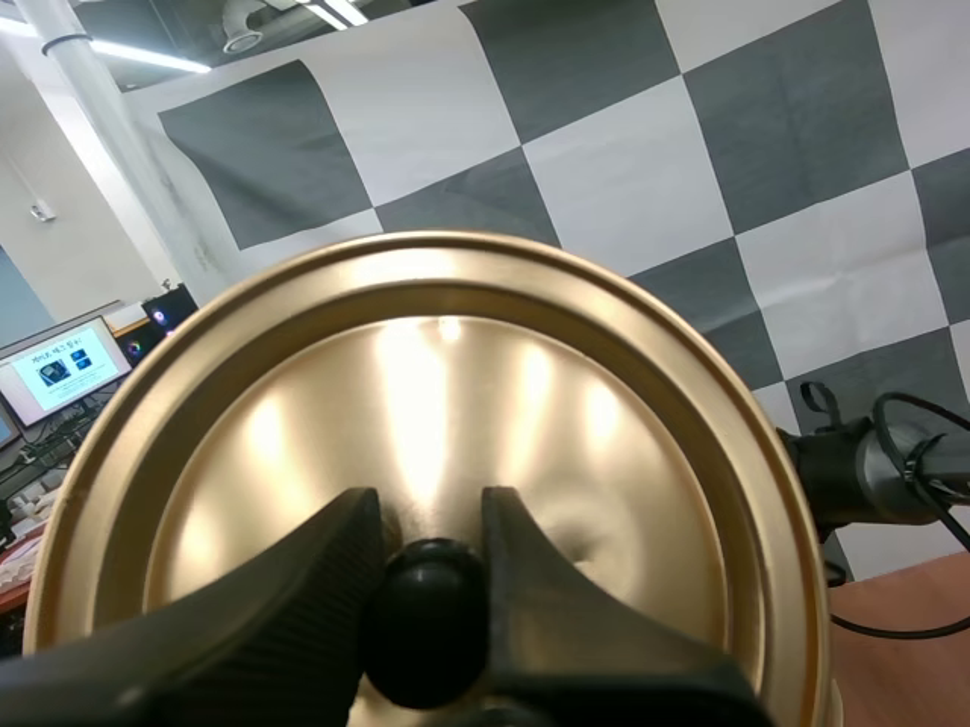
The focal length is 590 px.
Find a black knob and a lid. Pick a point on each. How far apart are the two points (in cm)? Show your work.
Black knob: at (426, 617), depth ≈ 11.2 cm
Lid: at (422, 367), depth ≈ 14.9 cm
Gap in the image plane ≈ 4.8 cm
Depth gap = 14.9 - 11.2 = 3.7 cm
Straight-line distance = √(gap in the image plane² + depth gap²) = √(4.8² + 3.7²) = 6.1 cm
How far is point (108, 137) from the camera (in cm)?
55.7
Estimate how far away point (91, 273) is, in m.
3.814
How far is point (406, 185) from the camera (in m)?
0.583
